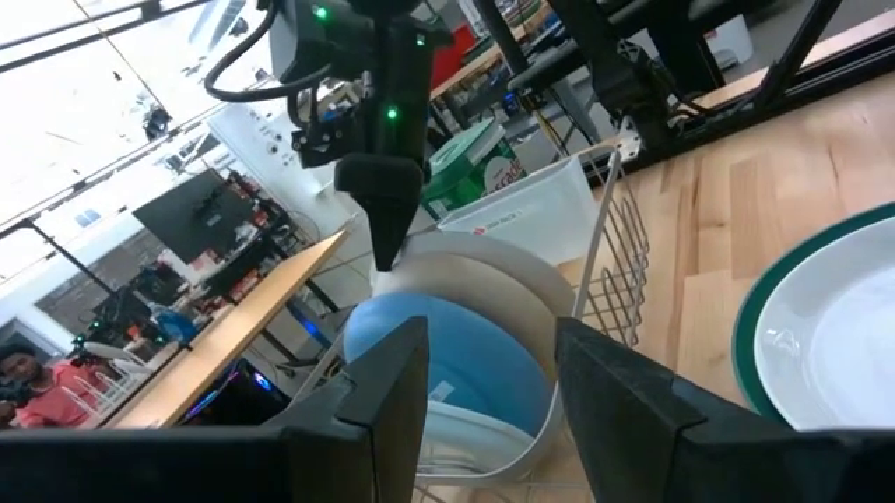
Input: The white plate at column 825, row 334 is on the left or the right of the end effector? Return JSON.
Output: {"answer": "right"}
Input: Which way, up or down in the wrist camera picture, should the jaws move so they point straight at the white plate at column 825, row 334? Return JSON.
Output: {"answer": "down"}
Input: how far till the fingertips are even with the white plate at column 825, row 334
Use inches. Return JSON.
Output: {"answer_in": 6.8}
